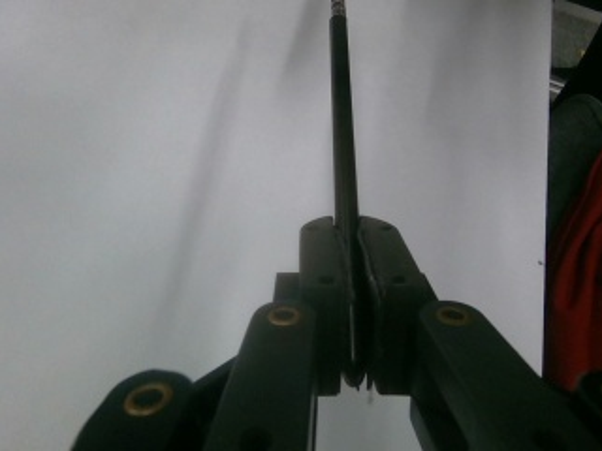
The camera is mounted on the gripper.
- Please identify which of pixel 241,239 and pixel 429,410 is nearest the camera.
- pixel 429,410
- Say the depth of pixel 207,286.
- 0.159 m
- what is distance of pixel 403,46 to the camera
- 0.230 m
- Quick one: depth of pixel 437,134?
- 0.208 m
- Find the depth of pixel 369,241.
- 0.095 m
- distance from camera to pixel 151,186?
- 0.172 m
